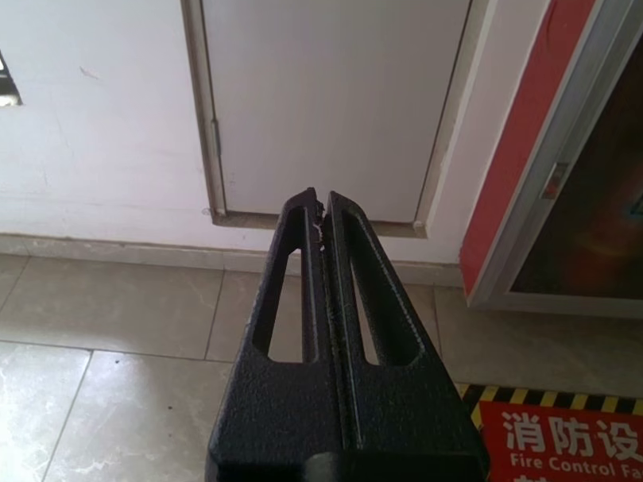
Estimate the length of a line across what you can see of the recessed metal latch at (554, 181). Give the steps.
Real size ≈ 7.8 cm
Edges: (547, 200), (562, 162)
Size in pixels = sqrt((562 - 547)^2 + (200 - 162)^2) = 41 px
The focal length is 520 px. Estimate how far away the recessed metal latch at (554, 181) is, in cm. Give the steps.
Distance = focal length * real size / size in pixels = 520 * 7.8 / 41 = 98.9 cm
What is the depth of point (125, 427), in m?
1.191
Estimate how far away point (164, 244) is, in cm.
146.4
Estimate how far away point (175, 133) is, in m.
1.179
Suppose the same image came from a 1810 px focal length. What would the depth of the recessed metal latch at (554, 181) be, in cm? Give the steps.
Distance = focal length * real size / size in pixels = 1810 * 7.8 / 41 = 344.3 cm
